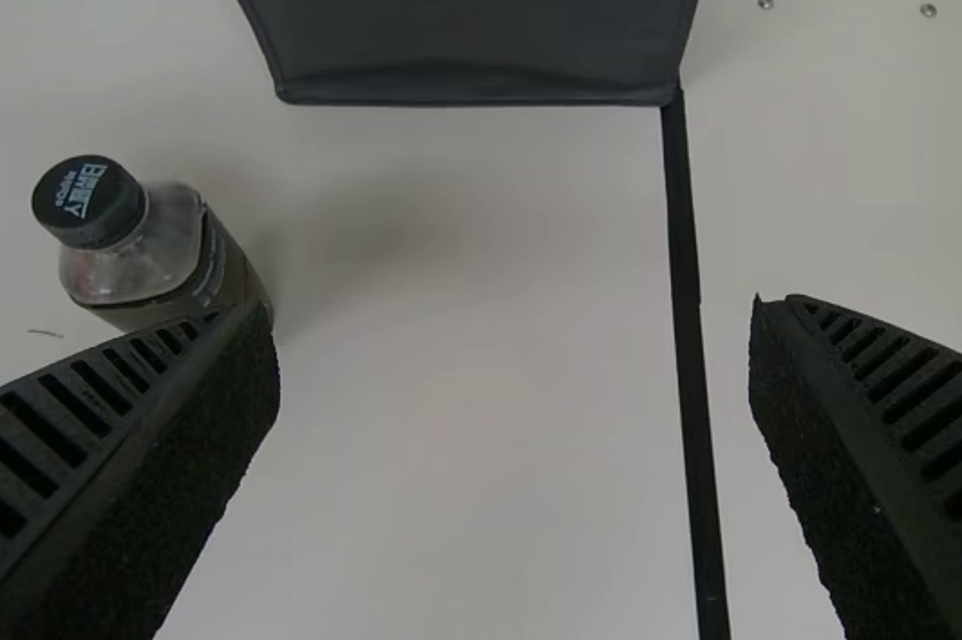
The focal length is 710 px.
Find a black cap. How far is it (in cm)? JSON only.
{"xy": [85, 201], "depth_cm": 30.0}
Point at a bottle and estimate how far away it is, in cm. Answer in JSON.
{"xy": [150, 255], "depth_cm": 32.8}
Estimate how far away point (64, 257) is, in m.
0.329
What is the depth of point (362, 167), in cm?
50.5
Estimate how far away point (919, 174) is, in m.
0.527
